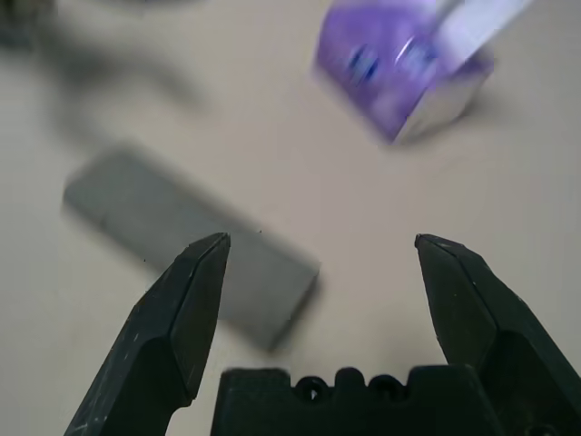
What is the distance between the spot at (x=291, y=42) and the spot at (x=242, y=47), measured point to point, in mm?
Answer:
~59 mm
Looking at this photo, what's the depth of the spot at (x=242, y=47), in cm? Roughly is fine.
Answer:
The camera is 38 cm from the spot at (x=242, y=47).
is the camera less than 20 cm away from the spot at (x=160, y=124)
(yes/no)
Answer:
no
